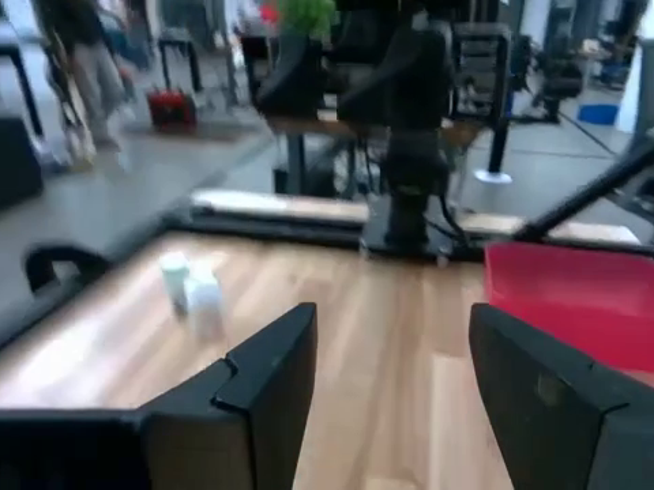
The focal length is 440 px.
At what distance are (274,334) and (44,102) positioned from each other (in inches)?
192.47

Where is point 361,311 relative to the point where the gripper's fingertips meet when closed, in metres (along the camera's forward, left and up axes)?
(0.403, -0.022, -0.057)

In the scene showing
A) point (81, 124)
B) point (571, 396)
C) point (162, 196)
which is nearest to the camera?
point (571, 396)

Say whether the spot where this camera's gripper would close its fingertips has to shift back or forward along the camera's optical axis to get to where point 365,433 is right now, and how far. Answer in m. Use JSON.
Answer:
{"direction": "forward", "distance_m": 0.247}

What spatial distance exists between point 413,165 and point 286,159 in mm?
1310

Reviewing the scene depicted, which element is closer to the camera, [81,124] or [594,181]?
[594,181]

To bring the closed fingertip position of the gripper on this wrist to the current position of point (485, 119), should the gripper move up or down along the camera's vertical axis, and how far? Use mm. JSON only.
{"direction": "up", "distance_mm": 107}

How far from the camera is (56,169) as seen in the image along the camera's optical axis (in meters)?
3.784

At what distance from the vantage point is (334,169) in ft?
7.502

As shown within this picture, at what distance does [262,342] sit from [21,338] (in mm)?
501

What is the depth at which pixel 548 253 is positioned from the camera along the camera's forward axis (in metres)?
0.498

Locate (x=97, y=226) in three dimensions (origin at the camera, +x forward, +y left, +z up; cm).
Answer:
(282.3, 140.7, 11.2)

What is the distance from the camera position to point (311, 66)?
12.99 inches

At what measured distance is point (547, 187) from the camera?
3.190 meters

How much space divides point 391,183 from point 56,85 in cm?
441.2

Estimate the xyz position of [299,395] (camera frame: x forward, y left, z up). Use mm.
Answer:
(86, 5, -29)

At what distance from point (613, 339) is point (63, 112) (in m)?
4.753

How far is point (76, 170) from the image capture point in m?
3.802

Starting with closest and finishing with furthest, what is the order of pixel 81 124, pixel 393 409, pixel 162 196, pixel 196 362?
pixel 393 409 → pixel 196 362 → pixel 162 196 → pixel 81 124

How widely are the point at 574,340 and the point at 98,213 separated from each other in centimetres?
316.1

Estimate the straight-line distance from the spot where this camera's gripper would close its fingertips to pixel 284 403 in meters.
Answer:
0.042

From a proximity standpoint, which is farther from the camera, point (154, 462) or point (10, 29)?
point (10, 29)

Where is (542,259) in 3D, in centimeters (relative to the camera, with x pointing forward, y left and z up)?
(50.1, -25.5, -1.7)

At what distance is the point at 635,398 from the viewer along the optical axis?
5.9 cm

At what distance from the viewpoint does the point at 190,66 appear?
5.078m

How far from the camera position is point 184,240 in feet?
2.268

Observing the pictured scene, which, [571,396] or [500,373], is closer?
[571,396]
